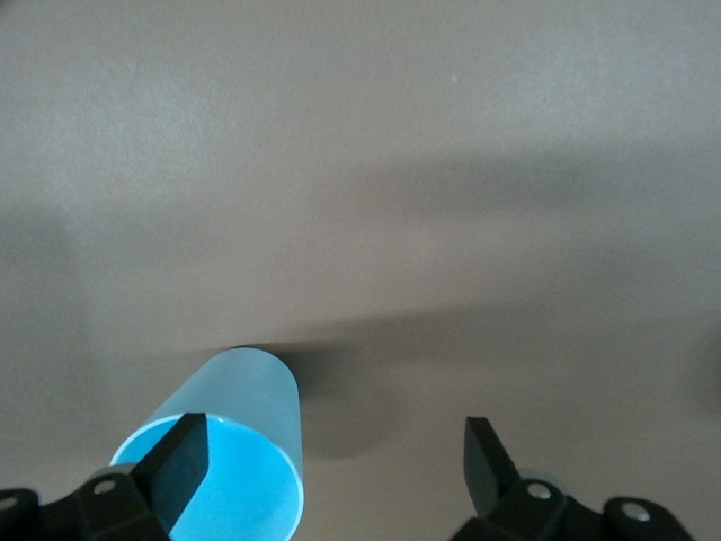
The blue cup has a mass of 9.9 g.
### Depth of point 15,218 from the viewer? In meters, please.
0.219

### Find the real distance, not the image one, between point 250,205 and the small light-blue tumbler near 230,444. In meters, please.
0.129

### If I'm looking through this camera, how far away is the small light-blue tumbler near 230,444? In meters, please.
0.237

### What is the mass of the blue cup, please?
It is 9.9 g.

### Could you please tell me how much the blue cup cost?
Sorry, I can't tell from the photo.

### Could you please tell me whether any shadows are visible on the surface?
Yes, there are soft shadows on the surface.

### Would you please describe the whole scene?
A light-blue cup sits on a plain greyish surface near the bottom left of the view. Two black gripper fingers reach in from the bottom edge, and the left one overlaps the cup. Soft shadows spread across the otherwise bare surface.

